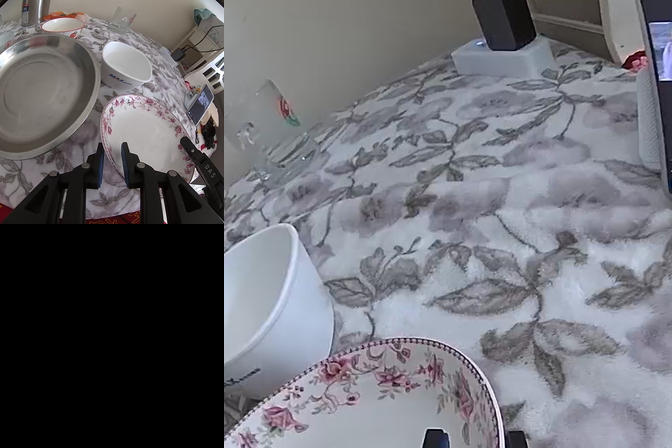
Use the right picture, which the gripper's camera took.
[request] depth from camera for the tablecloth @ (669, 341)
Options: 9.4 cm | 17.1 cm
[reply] 17.1 cm
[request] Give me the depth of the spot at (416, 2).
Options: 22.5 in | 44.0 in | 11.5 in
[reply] 22.5 in
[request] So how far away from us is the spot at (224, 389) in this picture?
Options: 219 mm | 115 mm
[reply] 219 mm
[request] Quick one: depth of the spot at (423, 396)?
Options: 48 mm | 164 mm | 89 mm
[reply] 164 mm
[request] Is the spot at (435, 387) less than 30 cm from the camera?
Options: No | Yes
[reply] Yes
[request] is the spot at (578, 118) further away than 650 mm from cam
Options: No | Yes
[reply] No
